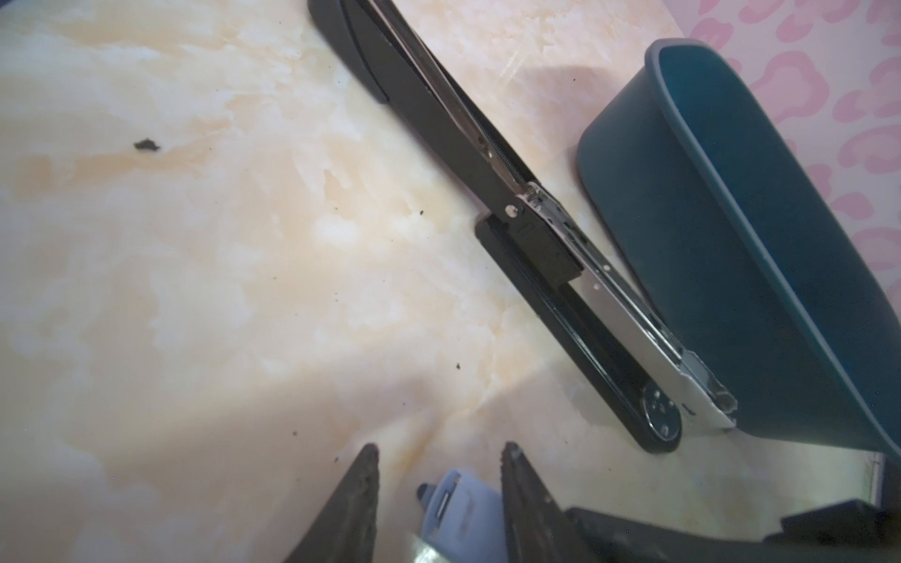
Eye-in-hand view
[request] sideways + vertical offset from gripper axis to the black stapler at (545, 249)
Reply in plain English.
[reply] The alignment correction needed for the black stapler at (545, 249) in the gripper's own frame is 52 millimetres right and 33 millimetres up.
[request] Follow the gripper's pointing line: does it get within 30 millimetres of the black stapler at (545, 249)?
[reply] No.
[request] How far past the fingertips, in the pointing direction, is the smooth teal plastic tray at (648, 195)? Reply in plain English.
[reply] The along-axis distance from the fingertips to the smooth teal plastic tray at (648, 195) works out to 122 millimetres.
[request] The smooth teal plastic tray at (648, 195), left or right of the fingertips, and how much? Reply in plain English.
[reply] In the left-right direction, the smooth teal plastic tray at (648, 195) is displaced from the claw by 125 millimetres right.
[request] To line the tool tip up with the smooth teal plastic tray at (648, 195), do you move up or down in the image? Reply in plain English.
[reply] In image space, the end effector points at the smooth teal plastic tray at (648, 195) after moving up.
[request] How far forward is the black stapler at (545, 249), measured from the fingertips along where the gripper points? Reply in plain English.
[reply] To be level with the black stapler at (545, 249), the gripper must still advance 77 millimetres.
